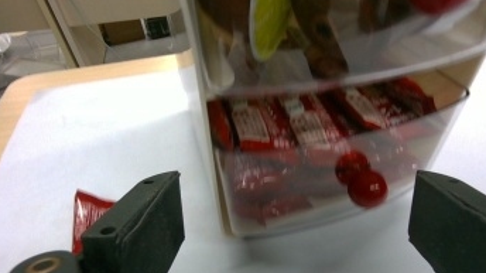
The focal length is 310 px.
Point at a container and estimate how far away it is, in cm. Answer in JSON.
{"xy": [327, 102], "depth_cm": 15.3}
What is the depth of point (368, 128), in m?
0.143
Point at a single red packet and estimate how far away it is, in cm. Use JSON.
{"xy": [85, 214], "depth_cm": 17.3}
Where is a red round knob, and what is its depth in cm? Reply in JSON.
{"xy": [366, 188], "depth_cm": 12.9}
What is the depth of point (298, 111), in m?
0.151
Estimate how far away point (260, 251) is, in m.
0.175
